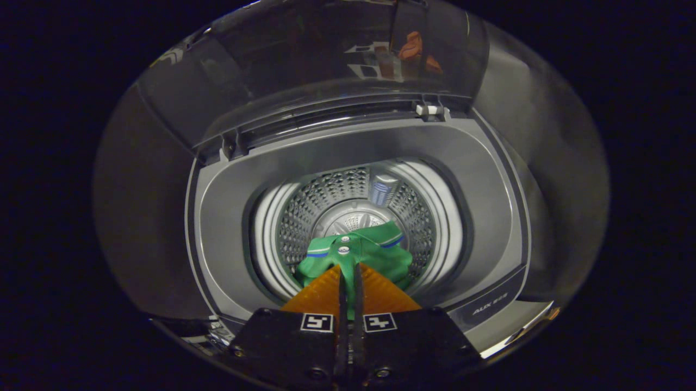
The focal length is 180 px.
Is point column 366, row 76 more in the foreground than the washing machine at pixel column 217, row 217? Yep.
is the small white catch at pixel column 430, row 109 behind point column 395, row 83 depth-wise Yep.
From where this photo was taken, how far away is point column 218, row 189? Around 14.9 centimetres.
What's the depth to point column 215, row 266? Around 12.6 centimetres.
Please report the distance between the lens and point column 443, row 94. Around 13.4 centimetres.
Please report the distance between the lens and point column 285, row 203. Around 21.7 centimetres.
